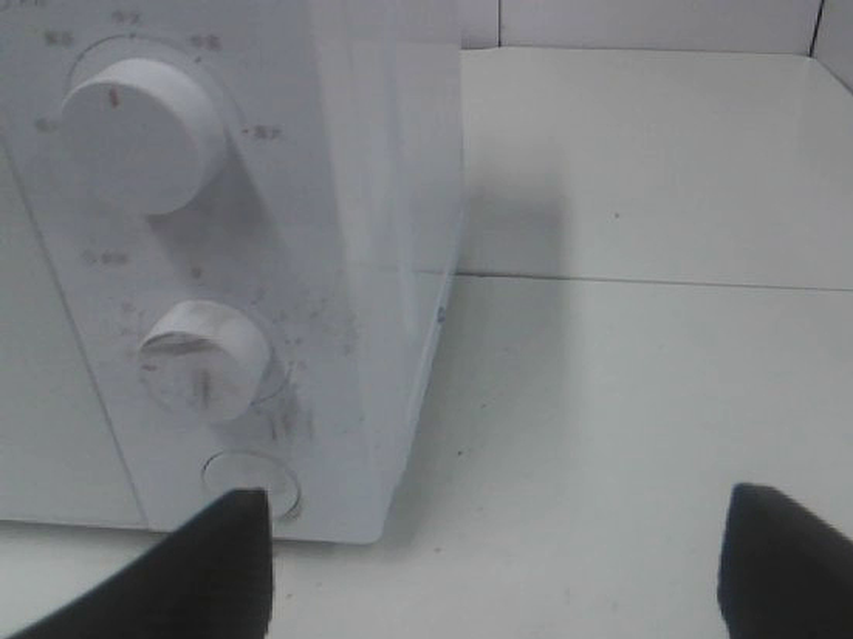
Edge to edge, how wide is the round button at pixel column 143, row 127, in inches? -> roughly 1.5 in
